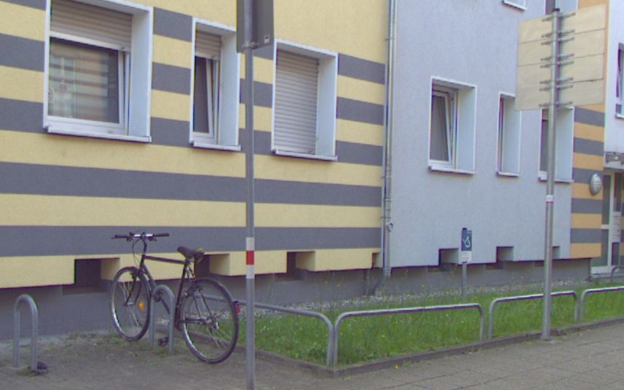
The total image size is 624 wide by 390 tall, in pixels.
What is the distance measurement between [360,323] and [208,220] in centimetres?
201

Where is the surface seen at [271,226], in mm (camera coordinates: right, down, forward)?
(-511, 368, 9491)

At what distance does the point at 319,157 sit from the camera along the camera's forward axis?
1022cm

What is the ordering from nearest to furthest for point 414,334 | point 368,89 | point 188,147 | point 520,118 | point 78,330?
point 78,330
point 414,334
point 188,147
point 368,89
point 520,118

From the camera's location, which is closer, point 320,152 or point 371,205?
point 320,152

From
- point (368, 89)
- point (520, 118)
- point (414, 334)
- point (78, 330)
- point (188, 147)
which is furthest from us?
point (520, 118)

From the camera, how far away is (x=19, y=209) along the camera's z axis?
675 cm

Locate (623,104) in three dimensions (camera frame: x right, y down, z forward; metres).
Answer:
(6.43, -1.83, 18.02)

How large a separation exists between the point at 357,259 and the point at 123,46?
4.52 meters

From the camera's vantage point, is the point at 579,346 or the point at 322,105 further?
the point at 322,105

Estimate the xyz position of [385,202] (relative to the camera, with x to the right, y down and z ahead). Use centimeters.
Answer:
(98, 11, 1136)

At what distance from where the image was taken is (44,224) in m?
6.97

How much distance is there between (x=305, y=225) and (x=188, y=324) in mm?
3406

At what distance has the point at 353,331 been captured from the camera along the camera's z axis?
7820 millimetres

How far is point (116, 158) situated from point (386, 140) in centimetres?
476

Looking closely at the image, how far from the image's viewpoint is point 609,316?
34.8 feet

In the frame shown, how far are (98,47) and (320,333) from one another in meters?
3.67

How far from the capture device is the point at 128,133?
774 cm

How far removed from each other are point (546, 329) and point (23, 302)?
5.74m

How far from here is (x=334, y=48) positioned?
1040 centimetres

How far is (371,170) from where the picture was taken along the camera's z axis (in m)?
11.1

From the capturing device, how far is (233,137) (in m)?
9.08
